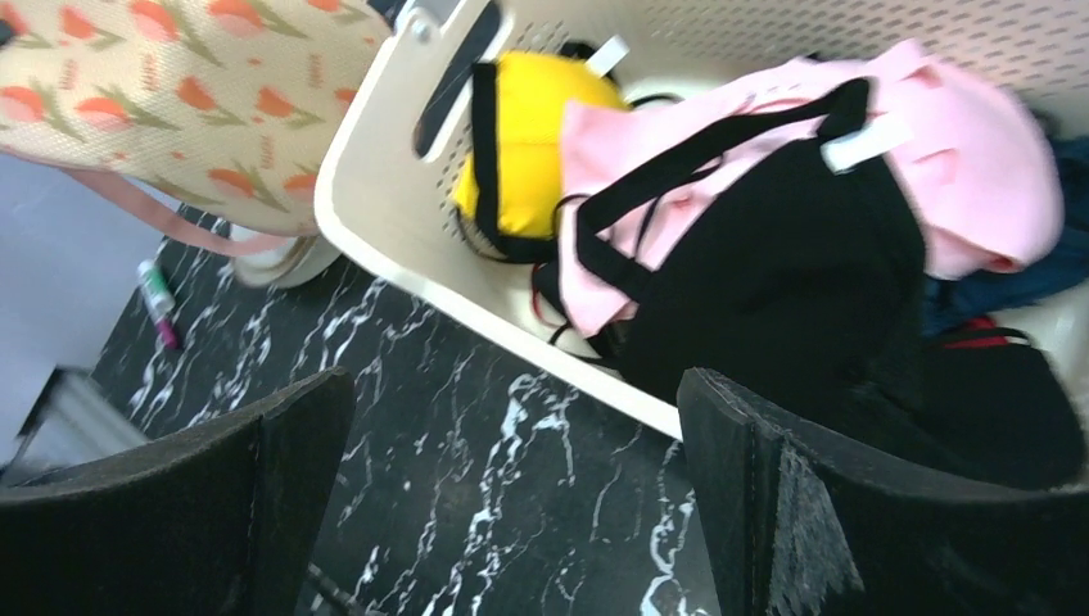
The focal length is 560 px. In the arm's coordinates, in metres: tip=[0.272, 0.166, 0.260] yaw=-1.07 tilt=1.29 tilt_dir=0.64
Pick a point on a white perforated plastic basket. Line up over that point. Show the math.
White perforated plastic basket: at (701, 41)
Where the gripper would land: (694, 468)
Gap right in the image ≈ 0.050 m
Gap up in the image ≈ 0.277 m
Image right, in the arm's axes = (cos(yaw), sin(yaw)) = (cos(-1.07), sin(-1.07)) = (0.480, -0.877)
Image up, in the arm's axes = (-sin(yaw), cos(yaw)) = (0.877, 0.480)
Move = gap right × image right + gap up × image up = 0.050 × (0.480, -0.877) + 0.277 × (0.877, 0.480) = (0.267, 0.089) m
New position = tip + move = (0.272, 0.166) + (0.267, 0.089) = (0.539, 0.255) m
Length of the move = √(0.267² + 0.089²) = 0.281 m
Lined up before moving (within 0.02 m)? 0.281 ≥ 0.02, so no
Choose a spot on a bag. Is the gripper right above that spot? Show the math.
Bag: at (186, 95)
Where the gripper would land: (694, 468)
Gap right in the image ≈ -0.241 m
Gap up in the image ≈ 0.215 m
Image right, in the arm's axes = (cos(yaw), sin(yaw)) = (cos(-1.07), sin(-1.07)) = (0.480, -0.877)
Image up, in the arm's axes = (-sin(yaw), cos(yaw)) = (0.877, 0.480)
Move = gap right × image right + gap up × image up = -0.241 × (0.480, -0.877) + 0.215 × (0.877, 0.480) = (0.073, 0.315) m
New position = tip + move = (0.272, 0.166) + (0.073, 0.315) = (0.345, 0.481) m
Length of the move = √(0.073² + 0.315²) = 0.323 m
Lined up (within 0.02 m)? 0.323 ≥ 0.02, so no
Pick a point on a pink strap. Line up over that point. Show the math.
Pink strap: at (118, 191)
Where the gripper would land: (694, 468)
Gap right in the image ≈ -0.336 m
Gap up in the image ≈ 0.186 m
Image right, in the arm's axes = (cos(yaw), sin(yaw)) = (cos(-1.07), sin(-1.07)) = (0.480, -0.877)
Image up, in the arm's axes = (-sin(yaw), cos(yaw)) = (0.877, 0.480)
Move = gap right × image right + gap up × image up = -0.336 × (0.480, -0.877) + 0.186 × (0.877, 0.480) = (0.002, 0.384) m
New position = tip + move = (0.272, 0.166) + (0.002, 0.384) = (0.274, 0.550) m
Length of the move = √(0.002² + 0.384²) = 0.384 m
Lined up before moving (within 0.02 m)? 0.384 ≥ 0.02, so no
